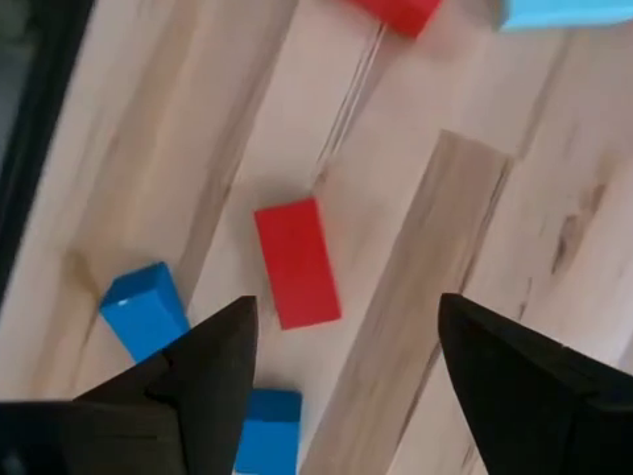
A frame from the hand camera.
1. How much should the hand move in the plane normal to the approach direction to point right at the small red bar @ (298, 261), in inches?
Go 0.7 in to the left and 1.1 in down.
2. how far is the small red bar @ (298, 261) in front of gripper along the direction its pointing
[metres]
The small red bar @ (298, 261): 0.095 m.
